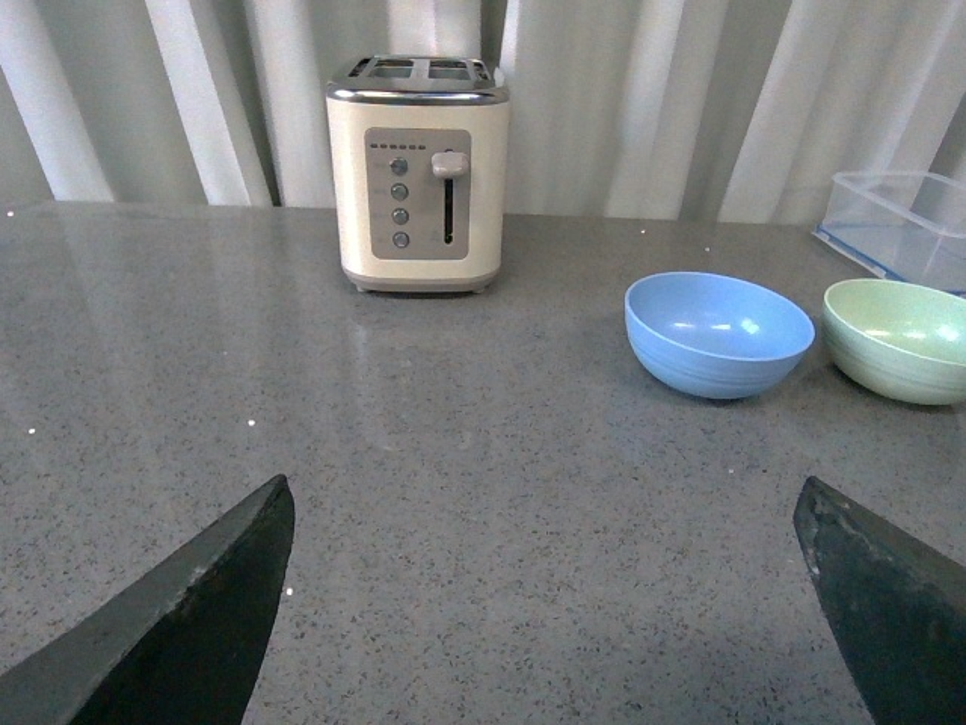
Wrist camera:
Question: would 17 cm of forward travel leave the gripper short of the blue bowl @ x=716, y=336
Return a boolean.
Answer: True

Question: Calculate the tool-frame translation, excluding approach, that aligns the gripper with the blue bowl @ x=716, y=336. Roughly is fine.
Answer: Right: 18 cm; down: 15 cm.

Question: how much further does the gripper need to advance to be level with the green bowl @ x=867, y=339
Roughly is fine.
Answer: 30 cm.

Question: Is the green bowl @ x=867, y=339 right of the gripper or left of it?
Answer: Right.

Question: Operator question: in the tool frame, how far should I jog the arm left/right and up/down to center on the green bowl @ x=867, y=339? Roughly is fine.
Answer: Right: 26 cm; down: 12 cm.

